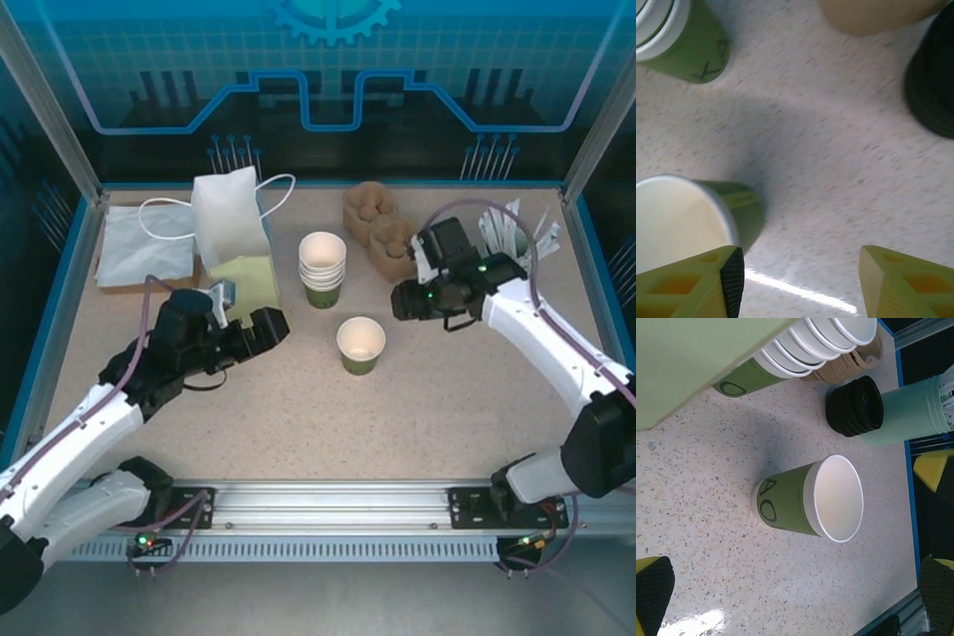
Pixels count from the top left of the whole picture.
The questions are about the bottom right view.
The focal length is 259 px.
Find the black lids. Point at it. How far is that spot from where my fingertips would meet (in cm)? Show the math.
Where the fingertips would meet: at (796, 571), depth ~ 9.3 cm
Black lids: at (854, 405), depth ~ 40.5 cm
Forward = object depth - fingertip depth = 40.5 - 9.3 = 31.2 cm
Right of the fingertips ~ 9.6 cm
Down from the fingertips ~ -14.6 cm
Total distance = sqrt(forward**2 + right**2 + down**2) = sqrt(31.2**2 + 9.6**2 + (-14.6)**2) = 35.8 cm
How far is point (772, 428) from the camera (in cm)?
35.4
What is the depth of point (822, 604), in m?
0.387
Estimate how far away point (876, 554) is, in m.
0.527
